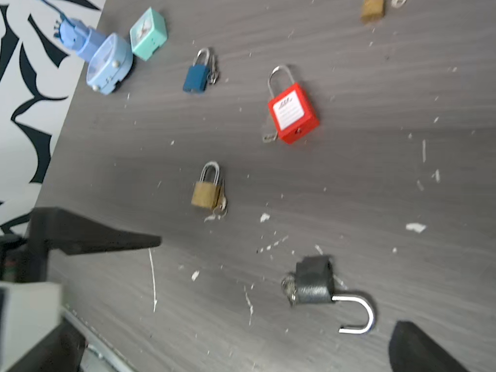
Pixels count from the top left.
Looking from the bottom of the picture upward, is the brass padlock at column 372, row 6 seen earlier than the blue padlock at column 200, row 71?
no
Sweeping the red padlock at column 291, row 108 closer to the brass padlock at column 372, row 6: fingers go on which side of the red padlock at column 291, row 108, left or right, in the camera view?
left
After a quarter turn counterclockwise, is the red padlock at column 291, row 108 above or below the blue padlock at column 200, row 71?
above
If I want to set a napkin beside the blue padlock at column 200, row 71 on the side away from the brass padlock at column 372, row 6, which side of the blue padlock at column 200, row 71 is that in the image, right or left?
left
